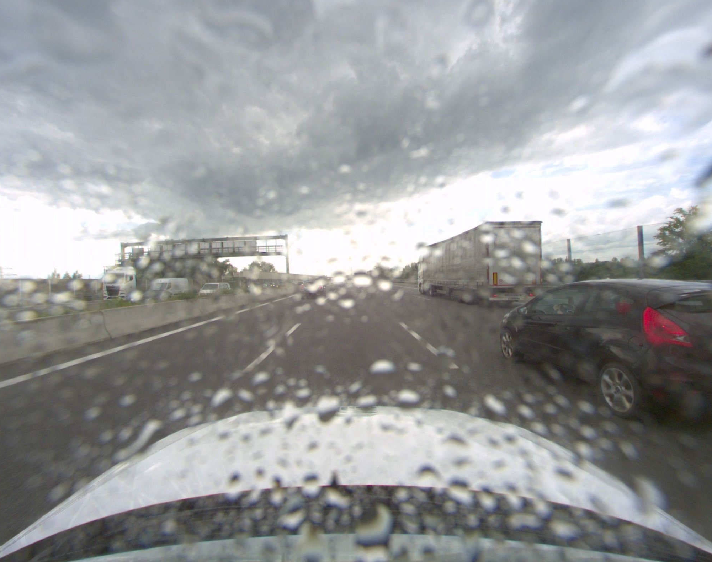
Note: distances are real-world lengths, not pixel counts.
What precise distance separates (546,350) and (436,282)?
2046cm

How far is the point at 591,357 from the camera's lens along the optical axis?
4193mm

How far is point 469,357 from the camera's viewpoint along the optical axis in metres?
6.55

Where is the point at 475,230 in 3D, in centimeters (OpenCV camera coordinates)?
(606, -255, 1775)

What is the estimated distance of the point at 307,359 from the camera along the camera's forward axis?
6.49m

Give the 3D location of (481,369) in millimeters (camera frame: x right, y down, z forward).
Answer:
(2031, 1427, 5724)

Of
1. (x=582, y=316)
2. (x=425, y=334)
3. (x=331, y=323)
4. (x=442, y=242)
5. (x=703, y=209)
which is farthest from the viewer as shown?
(x=703, y=209)

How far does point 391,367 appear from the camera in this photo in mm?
5868

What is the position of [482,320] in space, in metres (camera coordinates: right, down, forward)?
(4.28, 1.32, 11.90)

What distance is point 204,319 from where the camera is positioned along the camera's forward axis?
45.8 ft

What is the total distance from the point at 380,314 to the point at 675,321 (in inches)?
450

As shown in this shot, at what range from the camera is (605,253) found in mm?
21596

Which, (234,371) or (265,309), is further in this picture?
(265,309)

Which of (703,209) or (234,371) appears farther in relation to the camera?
(703,209)

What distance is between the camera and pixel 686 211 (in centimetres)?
3268

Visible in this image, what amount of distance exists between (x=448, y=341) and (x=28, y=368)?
27.3 ft

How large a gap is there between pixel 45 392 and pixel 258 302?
19.3 meters

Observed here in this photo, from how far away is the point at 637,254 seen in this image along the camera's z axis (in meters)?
19.4

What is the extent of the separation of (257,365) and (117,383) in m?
2.12

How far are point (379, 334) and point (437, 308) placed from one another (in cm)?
805

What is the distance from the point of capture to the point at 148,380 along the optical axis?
5381mm

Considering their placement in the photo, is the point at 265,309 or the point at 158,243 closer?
the point at 265,309

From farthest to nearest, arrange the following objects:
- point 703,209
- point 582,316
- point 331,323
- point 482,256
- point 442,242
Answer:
1. point 703,209
2. point 442,242
3. point 482,256
4. point 331,323
5. point 582,316
